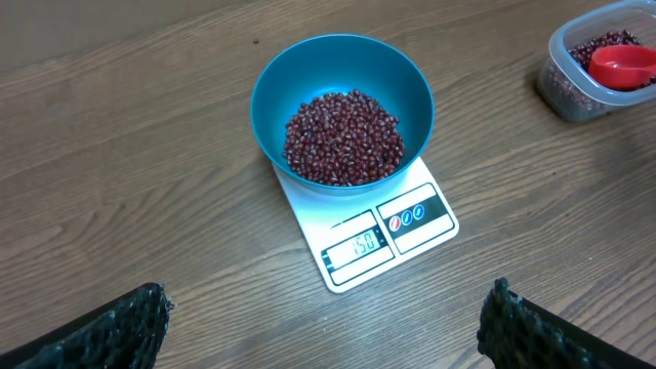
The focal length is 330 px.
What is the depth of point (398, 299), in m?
0.336
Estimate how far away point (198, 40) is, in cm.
47.1
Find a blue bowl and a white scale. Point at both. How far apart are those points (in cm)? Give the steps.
Blue bowl: at (335, 63), depth ≈ 35.7 cm
White scale: at (370, 230), depth ≈ 34.4 cm
Gap in the image plane ≈ 18.1 cm
Depth gap = 35.7 - 34.4 = 1.3 cm
Straight-line distance = √(gap in the image plane² + depth gap²) = √(18.1² + 1.3²) = 18.1 cm
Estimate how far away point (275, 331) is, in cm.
32.5
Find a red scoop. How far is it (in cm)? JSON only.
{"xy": [622, 63], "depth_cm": 40.0}
